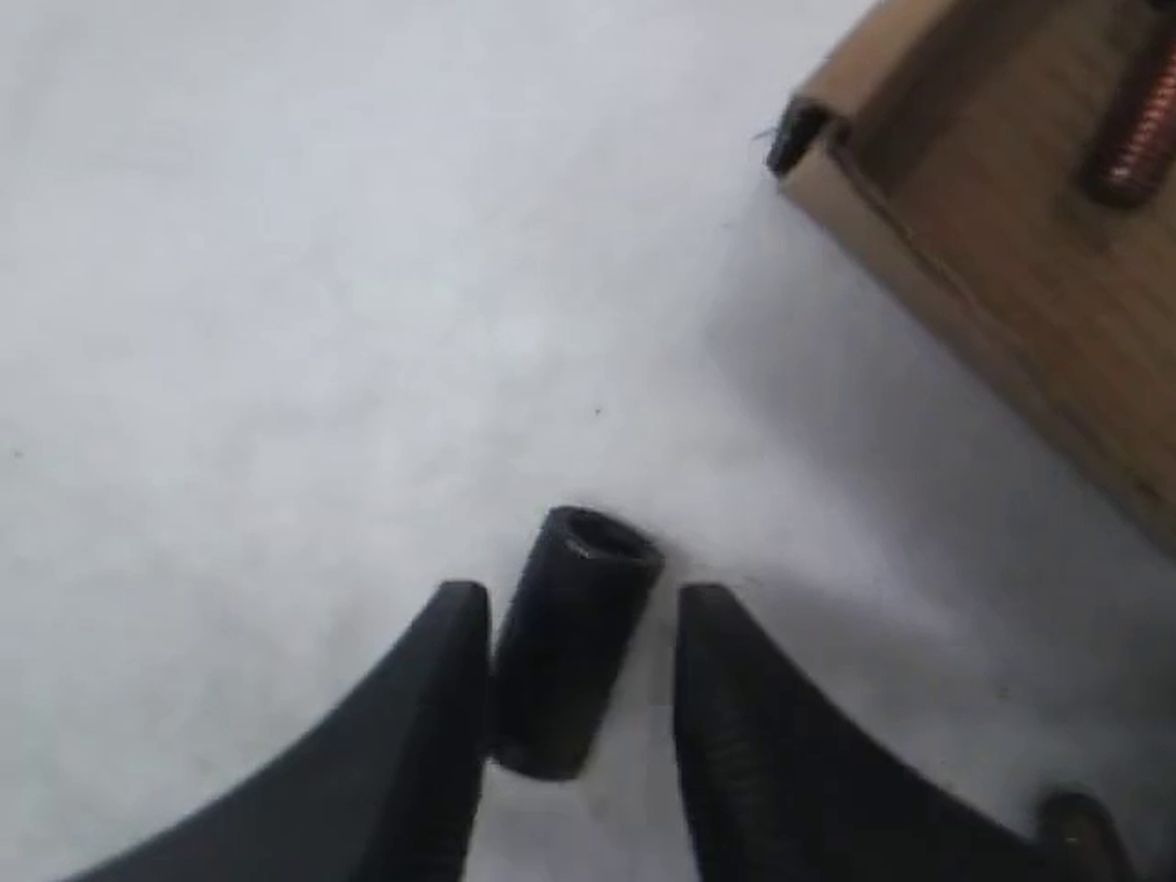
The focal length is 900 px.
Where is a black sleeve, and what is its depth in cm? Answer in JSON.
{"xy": [566, 644], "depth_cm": 11.8}
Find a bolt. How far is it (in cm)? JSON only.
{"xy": [1140, 120], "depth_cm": 11.5}
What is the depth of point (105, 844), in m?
0.14
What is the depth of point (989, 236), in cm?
12.5
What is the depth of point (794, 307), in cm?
12.9
